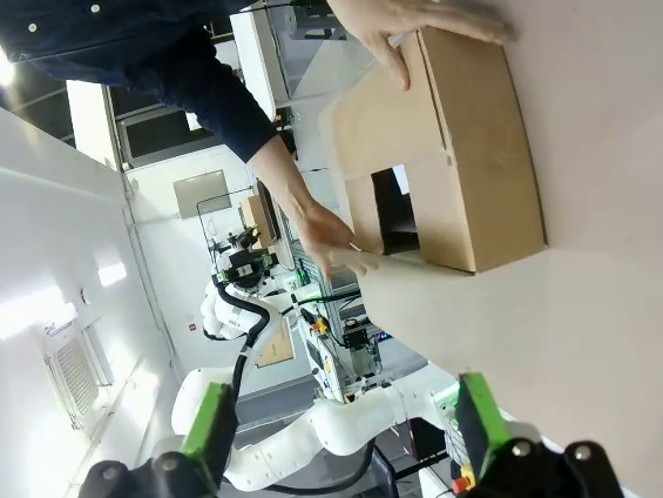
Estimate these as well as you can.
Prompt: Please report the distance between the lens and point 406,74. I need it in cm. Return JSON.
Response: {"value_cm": 41.8}

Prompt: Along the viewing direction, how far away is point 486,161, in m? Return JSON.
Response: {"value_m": 0.402}

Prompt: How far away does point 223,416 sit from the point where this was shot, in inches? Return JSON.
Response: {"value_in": 5.0}

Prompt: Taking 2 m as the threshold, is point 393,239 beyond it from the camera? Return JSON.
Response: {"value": false}

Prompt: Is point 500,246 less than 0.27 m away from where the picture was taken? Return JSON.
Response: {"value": false}

